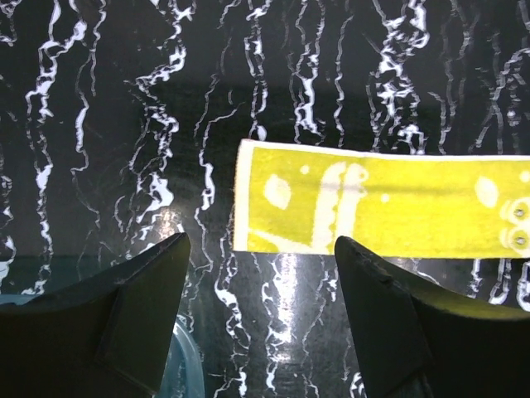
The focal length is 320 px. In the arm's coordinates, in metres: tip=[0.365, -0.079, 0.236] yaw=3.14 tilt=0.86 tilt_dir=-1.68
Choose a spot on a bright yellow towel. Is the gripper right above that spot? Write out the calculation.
Bright yellow towel: at (407, 206)
Where the gripper would land: (240, 216)
Gap right in the picture ~ 0.200 m
Gap up in the picture ~ 0.013 m
Picture right, in the arm's axes = (cos(yaw), sin(yaw)) = (cos(3.14), sin(3.14)) = (-1.000, 0.002)
Picture up, in the arm's axes = (-sin(yaw), cos(yaw)) = (-0.002, -1.000)
Move = gap right * picture right + gap up * picture up = 0.200 * (-1.000, 0.002) + 0.013 * (-0.002, -1.000) = (-0.200, -0.013) m
New position = tip + move = (0.365, -0.079) + (-0.200, -0.013) = (0.165, -0.092) m
Length of the move = sqrt((-0.200)**2 + (-0.013)**2) = 0.200 m
Lined up (within 0.02 m)? 0.200 >= 0.02, so no
